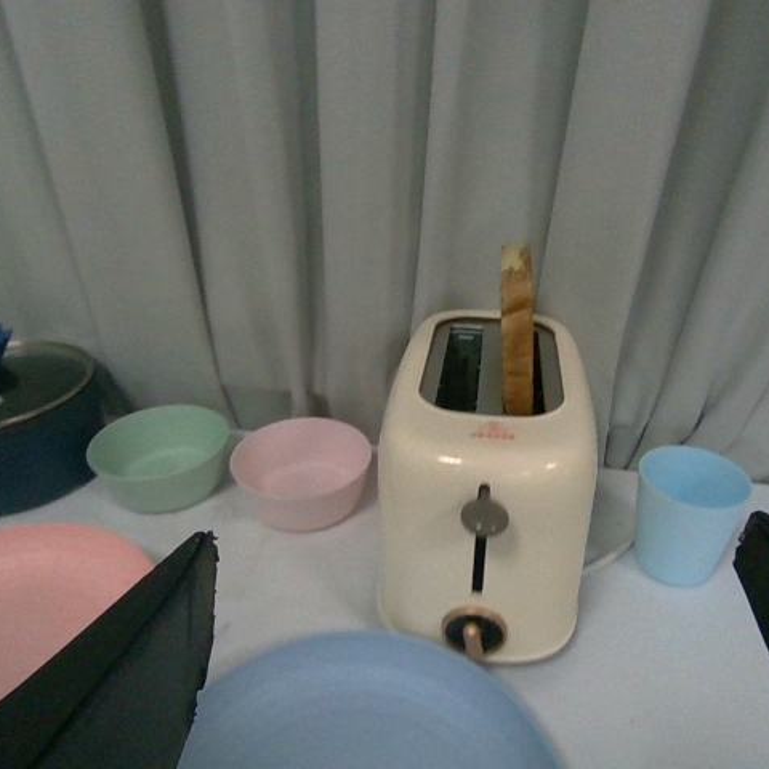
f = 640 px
length of the toaster:
25.2cm
the toaster real width:
12.1cm
